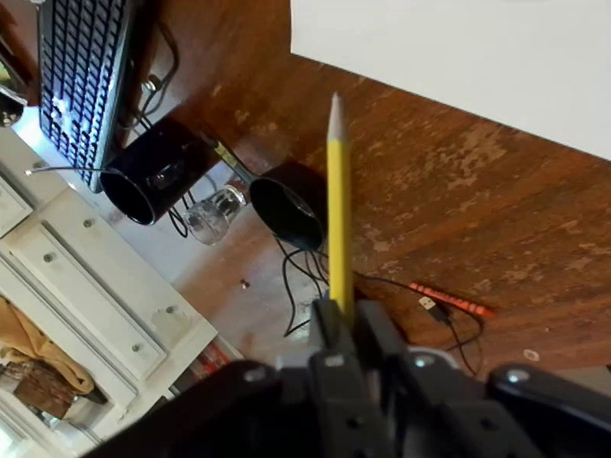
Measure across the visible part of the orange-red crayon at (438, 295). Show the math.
Real size ≈ 8.3 cm
Opposite edges: (408, 285), (494, 315)
Size in the image = √((494 − 408)² + (315 − 285)²) = 91 px
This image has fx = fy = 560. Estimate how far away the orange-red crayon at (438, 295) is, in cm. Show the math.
Distance = focal length × real size / size in the image = 560 × 8.3 / 91 = 51.1 cm
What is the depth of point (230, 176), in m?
0.623
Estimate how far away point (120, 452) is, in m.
0.095
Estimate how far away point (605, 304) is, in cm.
42.2
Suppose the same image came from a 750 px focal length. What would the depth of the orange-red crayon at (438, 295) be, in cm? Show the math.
Distance = focal length × real size / size in the image = 750 × 8.3 / 91 = 68.4 cm
